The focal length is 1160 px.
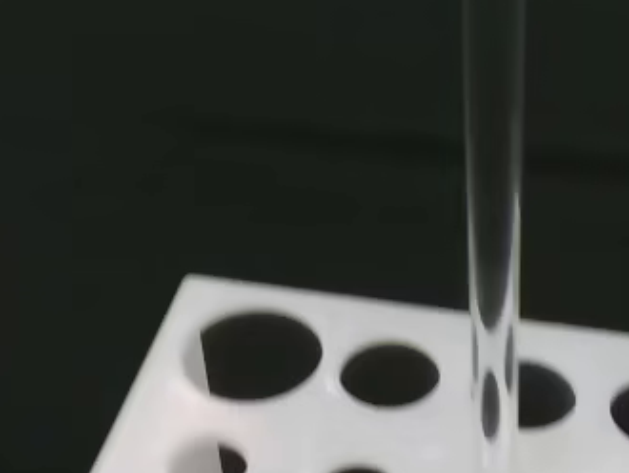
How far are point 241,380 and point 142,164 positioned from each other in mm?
127

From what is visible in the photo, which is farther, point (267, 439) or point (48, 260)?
point (48, 260)

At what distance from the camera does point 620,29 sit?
514 mm

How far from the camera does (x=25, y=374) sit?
374 millimetres

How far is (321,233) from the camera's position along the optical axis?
1.381ft

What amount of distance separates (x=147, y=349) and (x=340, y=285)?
0.070 meters

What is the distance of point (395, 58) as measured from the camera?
0.508m

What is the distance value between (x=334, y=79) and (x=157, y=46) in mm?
84

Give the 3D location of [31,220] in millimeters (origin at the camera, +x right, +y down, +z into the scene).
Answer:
(-105, -6, 435)

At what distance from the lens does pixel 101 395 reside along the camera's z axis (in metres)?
0.366

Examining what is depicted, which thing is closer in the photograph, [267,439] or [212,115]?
[267,439]

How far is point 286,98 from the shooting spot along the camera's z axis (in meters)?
0.488

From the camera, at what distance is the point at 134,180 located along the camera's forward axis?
0.450 meters

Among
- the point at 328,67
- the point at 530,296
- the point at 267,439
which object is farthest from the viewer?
the point at 328,67

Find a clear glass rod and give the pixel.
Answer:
[492, 201]

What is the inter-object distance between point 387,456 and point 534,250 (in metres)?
0.193

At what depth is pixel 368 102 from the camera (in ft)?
1.587

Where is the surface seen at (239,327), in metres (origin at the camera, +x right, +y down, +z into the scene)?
(-0.018, 0.021, 0.273)
